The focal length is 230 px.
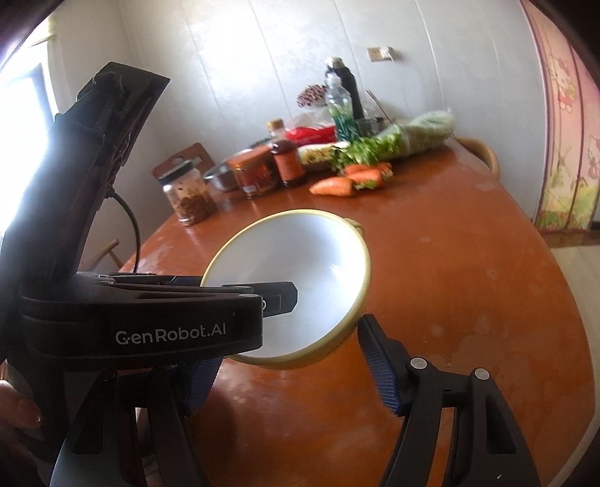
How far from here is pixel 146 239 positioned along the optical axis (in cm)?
118.8

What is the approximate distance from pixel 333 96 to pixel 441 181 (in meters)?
0.382

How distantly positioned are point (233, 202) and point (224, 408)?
0.469 metres

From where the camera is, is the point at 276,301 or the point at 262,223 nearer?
the point at 276,301

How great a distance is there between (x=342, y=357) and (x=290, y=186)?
395mm

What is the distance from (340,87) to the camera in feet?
1.636

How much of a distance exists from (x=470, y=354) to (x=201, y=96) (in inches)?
61.30

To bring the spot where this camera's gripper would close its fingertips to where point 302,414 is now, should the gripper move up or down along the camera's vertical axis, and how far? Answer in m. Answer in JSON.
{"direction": "down", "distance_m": 0.088}

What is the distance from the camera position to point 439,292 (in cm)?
19.8

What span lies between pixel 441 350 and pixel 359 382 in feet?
0.247

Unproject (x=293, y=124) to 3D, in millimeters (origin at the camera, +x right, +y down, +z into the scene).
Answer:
(-8, -416, 646)

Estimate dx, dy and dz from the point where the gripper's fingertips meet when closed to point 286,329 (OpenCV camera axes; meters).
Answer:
(-0.008, 0.014, 0.025)

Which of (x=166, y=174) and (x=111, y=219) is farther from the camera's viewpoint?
(x=111, y=219)

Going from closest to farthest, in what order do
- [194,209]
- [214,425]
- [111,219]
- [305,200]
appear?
[214,425] → [305,200] → [194,209] → [111,219]

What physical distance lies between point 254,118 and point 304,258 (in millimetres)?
1234

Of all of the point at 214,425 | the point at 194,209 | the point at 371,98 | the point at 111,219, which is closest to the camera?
the point at 214,425

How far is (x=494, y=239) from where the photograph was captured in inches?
8.53

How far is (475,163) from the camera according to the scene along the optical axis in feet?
1.240

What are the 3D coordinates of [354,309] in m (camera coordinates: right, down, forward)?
(0.029, 0.026, 0.108)

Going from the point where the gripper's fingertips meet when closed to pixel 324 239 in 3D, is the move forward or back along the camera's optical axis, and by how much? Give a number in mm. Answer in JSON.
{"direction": "forward", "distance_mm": 37}

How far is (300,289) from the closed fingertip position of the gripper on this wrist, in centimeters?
4.4

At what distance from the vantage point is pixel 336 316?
5.55 inches

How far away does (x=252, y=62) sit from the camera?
2.887ft

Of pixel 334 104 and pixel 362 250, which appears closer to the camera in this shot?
pixel 362 250

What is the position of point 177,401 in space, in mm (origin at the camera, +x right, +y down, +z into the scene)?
(-40, 50, 60)

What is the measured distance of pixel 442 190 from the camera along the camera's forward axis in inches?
13.03

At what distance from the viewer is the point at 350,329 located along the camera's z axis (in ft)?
0.362
